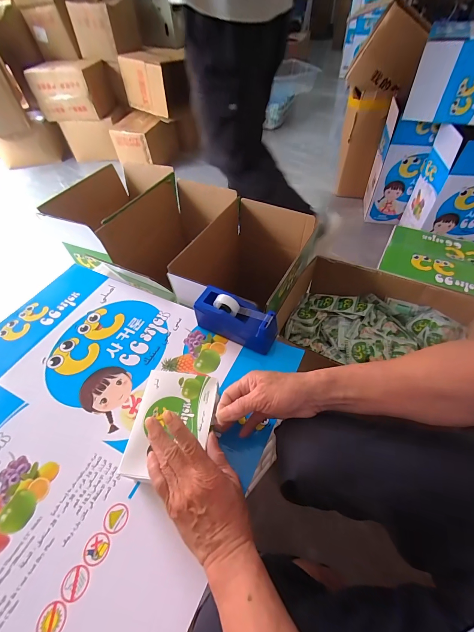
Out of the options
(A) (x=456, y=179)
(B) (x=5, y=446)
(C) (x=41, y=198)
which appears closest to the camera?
(B) (x=5, y=446)

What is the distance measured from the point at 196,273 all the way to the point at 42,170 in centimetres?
201.0

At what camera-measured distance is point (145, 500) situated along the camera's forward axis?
39.3 cm

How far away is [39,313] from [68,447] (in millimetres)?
318

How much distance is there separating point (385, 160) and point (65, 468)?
65.83 inches

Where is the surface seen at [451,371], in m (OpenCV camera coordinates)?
(0.246, 0.064, 0.326)

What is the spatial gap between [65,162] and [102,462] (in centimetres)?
257.5

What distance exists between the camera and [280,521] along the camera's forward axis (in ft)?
2.271

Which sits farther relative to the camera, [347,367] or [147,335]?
[147,335]

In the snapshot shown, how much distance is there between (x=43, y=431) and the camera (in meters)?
0.458

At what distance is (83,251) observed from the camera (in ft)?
2.824

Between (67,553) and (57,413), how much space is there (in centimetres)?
20.1

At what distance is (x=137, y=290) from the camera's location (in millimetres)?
643

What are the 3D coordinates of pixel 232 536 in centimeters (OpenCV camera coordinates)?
(-0.5, 23.3, 29.7)

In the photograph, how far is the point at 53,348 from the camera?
0.563 m

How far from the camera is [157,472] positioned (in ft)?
1.111

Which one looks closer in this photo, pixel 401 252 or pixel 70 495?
pixel 70 495

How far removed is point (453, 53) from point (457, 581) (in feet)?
5.741

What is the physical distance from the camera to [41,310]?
620mm

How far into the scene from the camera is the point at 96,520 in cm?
37.9

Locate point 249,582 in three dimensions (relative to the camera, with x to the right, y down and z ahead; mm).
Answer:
(12, 251, 265)

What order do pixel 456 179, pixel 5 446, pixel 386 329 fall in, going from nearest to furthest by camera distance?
pixel 5 446 → pixel 386 329 → pixel 456 179
